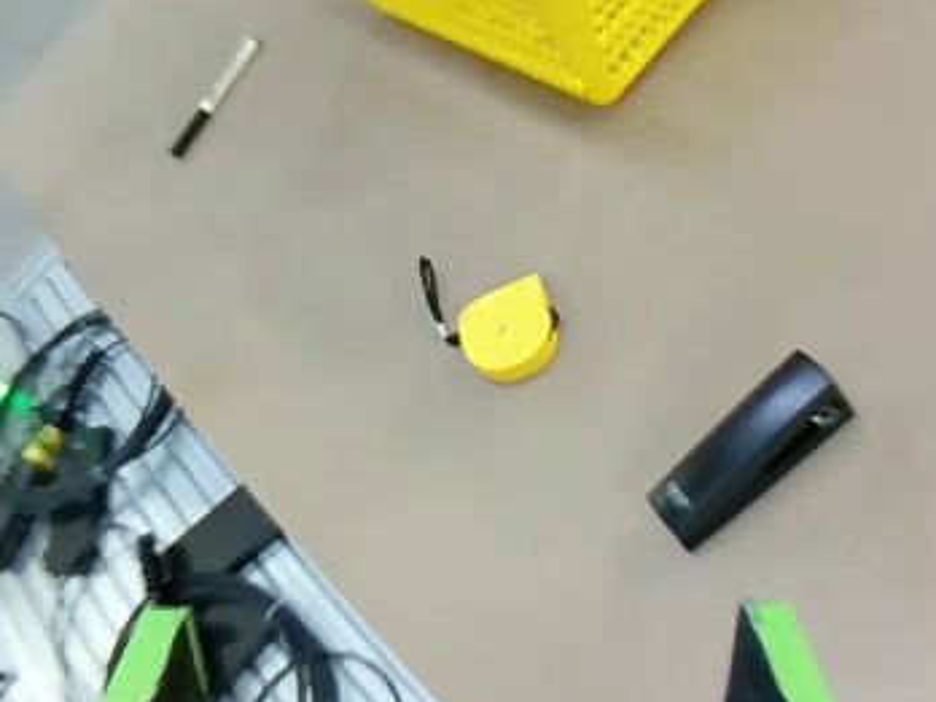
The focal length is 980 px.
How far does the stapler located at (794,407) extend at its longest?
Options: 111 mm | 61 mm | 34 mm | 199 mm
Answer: 111 mm
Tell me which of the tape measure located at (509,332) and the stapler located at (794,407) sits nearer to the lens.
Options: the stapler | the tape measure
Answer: the stapler
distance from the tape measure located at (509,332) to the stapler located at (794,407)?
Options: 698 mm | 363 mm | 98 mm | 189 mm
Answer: 189 mm
